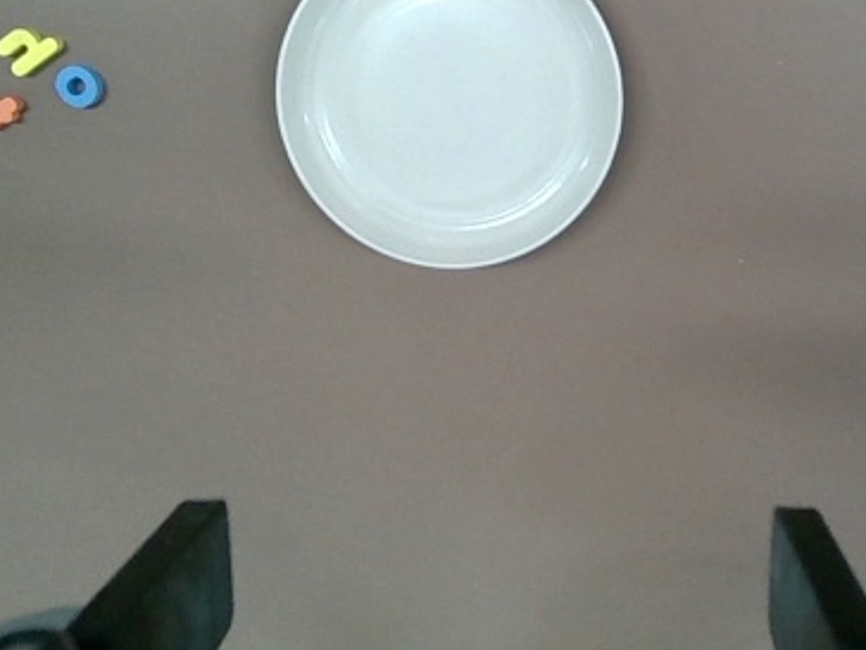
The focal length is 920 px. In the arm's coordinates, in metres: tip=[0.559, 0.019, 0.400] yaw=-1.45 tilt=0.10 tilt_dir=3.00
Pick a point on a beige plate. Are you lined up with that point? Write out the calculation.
Beige plate: at (448, 98)
Where the gripper would land: (561, 153)
Offset right in the image ≈ -0.067 m
Offset up in the image ≈ 0.033 m
Image right, in the arm's axes = (cos(yaw), sin(yaw)) = (cos(-1.45), sin(-1.45)) = (0.121, -0.993)
Image up, in the arm's axes = (-sin(yaw), cos(yaw)) = (0.993, 0.121)
Move = offset right × image right + offset up × image up = -0.067 × (0.121, -0.993) + 0.033 × (0.993, 0.121) = (0.025, 0.071) m
New position = tip + move = (0.559, 0.019) + (0.025, 0.071) = (0.584, 0.090) m
Distance to move = √(0.025² + 0.071²) = 0.075 m
Lined up (within 0.02 m)? 0.075 ≥ 0.02, so no
